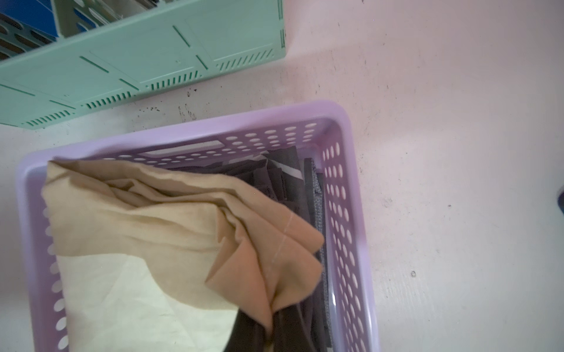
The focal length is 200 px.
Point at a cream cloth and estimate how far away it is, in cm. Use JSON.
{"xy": [208, 233], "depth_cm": 10.6}
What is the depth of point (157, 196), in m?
0.116
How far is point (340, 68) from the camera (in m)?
0.213
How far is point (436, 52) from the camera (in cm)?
20.3
